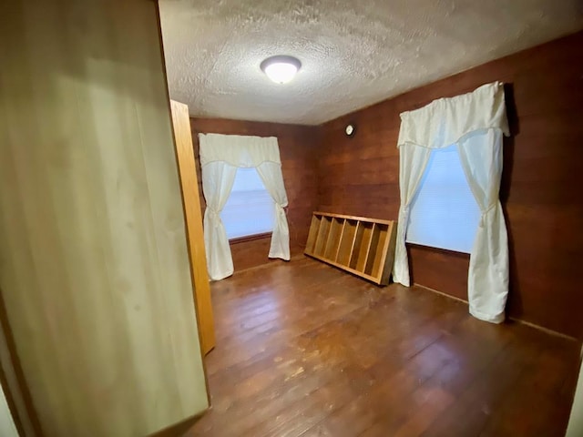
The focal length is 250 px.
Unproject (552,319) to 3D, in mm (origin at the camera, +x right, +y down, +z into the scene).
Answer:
(1993, 769, 1900)

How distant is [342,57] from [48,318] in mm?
2224

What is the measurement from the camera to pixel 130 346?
46.4 inches

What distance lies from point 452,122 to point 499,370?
1924 mm

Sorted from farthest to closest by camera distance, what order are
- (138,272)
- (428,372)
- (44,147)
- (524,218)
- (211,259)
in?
(211,259) > (524,218) > (428,372) > (138,272) > (44,147)

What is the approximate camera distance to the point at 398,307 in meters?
2.40

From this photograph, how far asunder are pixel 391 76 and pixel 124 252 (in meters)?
2.41

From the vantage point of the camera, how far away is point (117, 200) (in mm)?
1077

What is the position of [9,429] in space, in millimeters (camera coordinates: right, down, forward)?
(-1038, 777, 917)

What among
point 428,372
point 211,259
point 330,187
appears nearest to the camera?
point 428,372

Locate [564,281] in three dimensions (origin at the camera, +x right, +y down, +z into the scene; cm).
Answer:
(200, 46, 183)

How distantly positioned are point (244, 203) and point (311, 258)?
137 centimetres

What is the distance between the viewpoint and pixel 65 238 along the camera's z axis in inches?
39.8

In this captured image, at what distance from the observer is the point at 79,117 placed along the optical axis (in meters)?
0.98

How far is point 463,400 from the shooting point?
1.39 m

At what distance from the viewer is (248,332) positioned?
214cm

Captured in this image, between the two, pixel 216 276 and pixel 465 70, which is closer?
pixel 465 70

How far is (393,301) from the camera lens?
251 centimetres

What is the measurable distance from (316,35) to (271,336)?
7.18 feet

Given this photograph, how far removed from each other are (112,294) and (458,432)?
1768 millimetres

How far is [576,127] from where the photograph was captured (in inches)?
66.6

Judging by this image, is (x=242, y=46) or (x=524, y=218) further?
(x=524, y=218)
